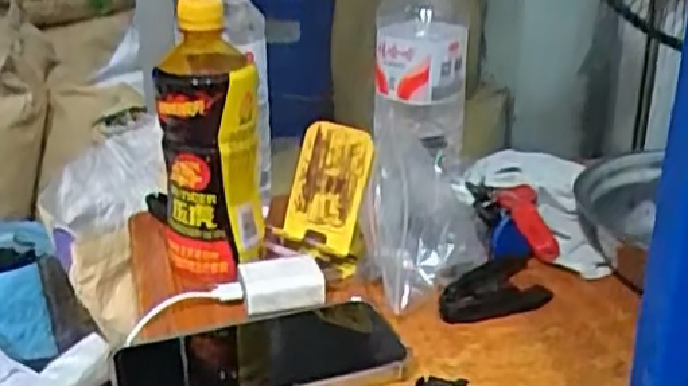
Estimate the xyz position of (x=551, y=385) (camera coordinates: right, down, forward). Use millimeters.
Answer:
(120, 112, 495)

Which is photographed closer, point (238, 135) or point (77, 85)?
point (238, 135)

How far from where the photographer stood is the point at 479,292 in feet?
1.846

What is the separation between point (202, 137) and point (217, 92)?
0.104 ft

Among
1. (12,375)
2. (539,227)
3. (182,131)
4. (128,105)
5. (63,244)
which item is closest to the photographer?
(182,131)

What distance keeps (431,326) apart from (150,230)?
272 millimetres

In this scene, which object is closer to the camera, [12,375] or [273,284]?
[273,284]

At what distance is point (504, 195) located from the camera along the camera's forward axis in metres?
0.626

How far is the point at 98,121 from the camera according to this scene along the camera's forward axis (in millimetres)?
1371

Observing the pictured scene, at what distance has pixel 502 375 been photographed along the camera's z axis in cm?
49.4

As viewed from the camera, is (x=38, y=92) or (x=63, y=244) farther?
(x=38, y=92)

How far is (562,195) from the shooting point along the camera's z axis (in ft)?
2.088

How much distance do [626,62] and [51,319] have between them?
959mm

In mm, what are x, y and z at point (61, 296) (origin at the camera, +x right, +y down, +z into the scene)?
(-350, 128, 1045)

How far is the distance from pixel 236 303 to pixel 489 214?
7.83 inches

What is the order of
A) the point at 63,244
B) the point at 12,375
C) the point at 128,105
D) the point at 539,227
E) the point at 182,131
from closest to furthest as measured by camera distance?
the point at 182,131 < the point at 539,227 < the point at 63,244 < the point at 12,375 < the point at 128,105

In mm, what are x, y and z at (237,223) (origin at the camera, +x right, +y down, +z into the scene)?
(-74, 22, 590)

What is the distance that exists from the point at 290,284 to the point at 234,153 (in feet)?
0.308

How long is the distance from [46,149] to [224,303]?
95.2cm

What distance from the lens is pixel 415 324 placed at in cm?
53.9

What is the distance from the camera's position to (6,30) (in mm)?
1536

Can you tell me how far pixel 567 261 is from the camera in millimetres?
605

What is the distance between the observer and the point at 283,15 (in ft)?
6.406
